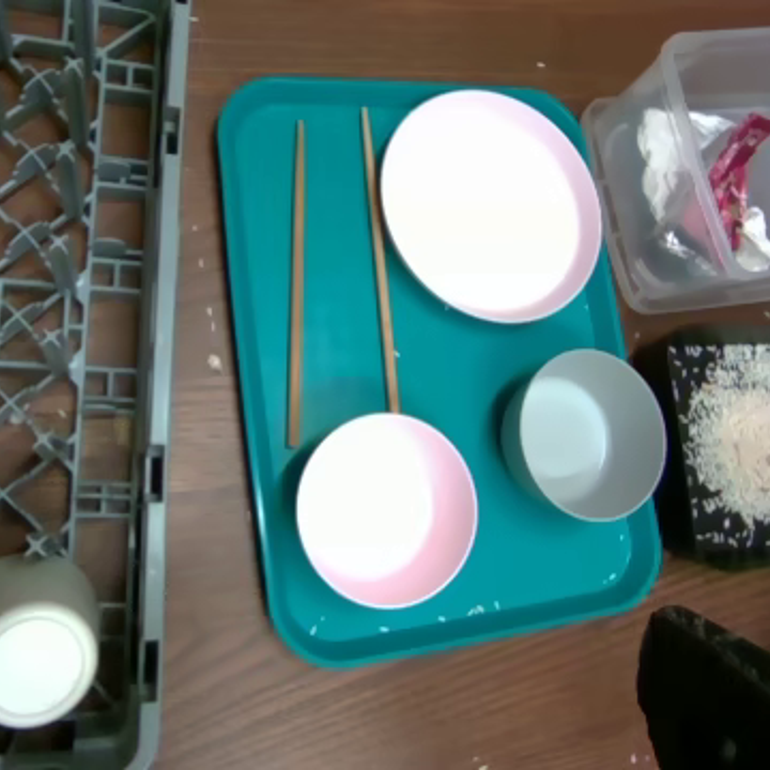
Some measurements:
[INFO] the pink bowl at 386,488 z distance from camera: 46 cm
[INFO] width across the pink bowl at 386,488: 12 cm
